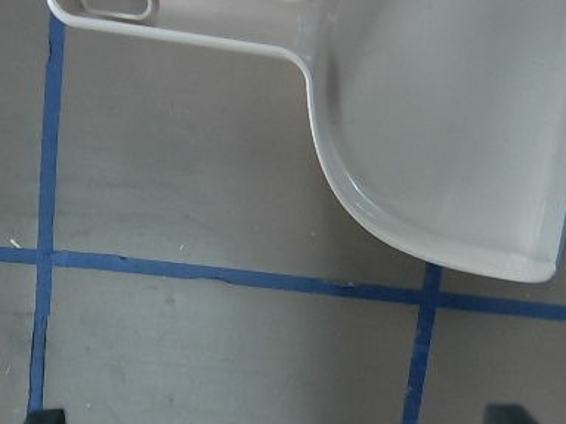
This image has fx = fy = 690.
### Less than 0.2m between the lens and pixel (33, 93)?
No.

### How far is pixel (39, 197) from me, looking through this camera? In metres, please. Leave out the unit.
0.418

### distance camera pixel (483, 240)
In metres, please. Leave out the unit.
0.414

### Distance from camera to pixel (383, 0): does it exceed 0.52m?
No.

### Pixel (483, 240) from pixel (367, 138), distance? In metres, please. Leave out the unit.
0.090

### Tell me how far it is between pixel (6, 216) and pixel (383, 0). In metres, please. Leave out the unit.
0.260

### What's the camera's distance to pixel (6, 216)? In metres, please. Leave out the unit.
0.419

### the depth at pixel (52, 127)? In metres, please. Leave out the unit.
0.413

